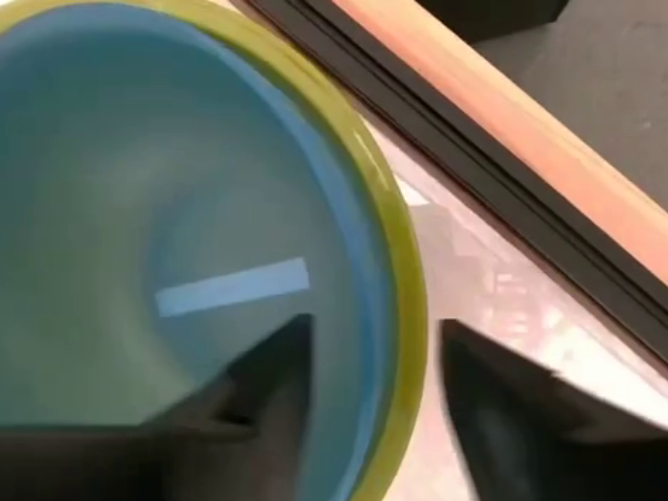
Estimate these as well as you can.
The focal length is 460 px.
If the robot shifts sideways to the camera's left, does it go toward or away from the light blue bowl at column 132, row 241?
toward
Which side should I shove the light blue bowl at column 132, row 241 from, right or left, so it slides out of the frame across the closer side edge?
right
